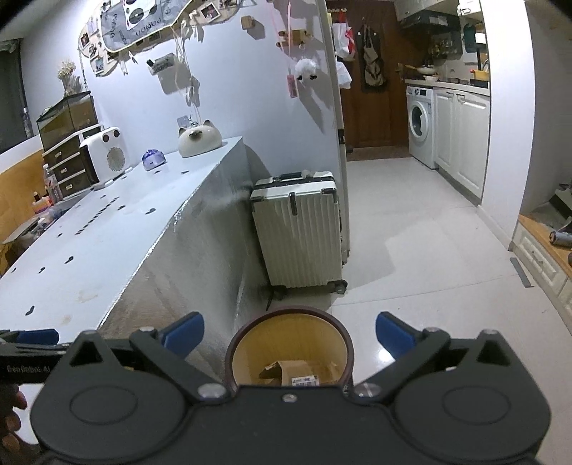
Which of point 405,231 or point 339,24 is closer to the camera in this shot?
point 405,231

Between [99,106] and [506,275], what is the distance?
2333 mm

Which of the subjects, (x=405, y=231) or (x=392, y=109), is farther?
(x=392, y=109)

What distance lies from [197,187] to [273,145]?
60.6 cm

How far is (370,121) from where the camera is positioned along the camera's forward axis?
280.7 centimetres

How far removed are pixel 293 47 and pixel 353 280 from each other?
1112mm

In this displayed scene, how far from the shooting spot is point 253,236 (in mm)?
1098

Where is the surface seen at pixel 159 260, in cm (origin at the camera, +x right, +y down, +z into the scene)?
(-22.4, 2.0, 41.1)

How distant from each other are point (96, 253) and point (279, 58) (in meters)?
0.953

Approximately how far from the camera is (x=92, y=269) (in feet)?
1.227

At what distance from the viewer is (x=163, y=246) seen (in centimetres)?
42.9

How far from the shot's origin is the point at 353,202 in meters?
1.993

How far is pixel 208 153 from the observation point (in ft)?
2.939

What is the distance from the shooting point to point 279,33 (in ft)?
2.613

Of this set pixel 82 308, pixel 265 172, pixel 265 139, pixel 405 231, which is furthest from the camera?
pixel 405 231

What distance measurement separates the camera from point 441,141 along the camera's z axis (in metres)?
1.988

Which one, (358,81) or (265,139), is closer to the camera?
(265,139)

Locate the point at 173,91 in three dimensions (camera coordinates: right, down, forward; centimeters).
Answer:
(-52.6, -70.0, 94.3)

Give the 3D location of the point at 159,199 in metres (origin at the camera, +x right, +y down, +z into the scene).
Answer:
(-0.326, -0.121, 0.586)

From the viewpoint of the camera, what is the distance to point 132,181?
0.838 meters

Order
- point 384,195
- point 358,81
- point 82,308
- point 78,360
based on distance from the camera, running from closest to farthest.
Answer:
point 78,360, point 82,308, point 384,195, point 358,81

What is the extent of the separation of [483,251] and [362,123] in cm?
217.4

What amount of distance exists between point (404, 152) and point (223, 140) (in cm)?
246.4
